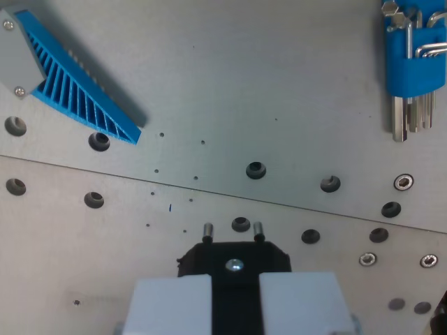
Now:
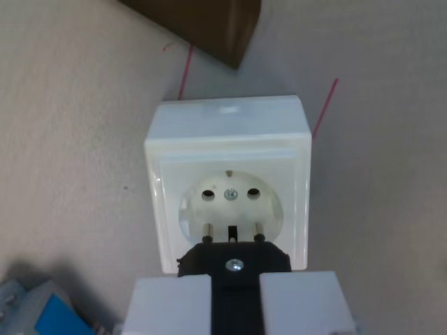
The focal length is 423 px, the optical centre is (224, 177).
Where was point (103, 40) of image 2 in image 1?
out of view
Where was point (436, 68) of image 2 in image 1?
out of view
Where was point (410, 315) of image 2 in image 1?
[301, 10]
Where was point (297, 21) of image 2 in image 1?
out of view
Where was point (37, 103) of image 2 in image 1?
out of view
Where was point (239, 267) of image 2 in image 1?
moved
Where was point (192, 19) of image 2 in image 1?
out of view
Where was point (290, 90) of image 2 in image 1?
out of view
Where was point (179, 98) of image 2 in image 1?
out of view
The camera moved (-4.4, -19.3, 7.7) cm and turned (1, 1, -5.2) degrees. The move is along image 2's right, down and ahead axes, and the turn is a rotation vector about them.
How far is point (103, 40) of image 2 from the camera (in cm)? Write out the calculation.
Match in image 1: out of view, so can't triangulate
Depth ≈ 18.2 cm
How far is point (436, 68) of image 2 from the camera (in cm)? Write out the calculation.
Match in image 1: out of view, so can't triangulate
Depth ≈ 18.5 cm
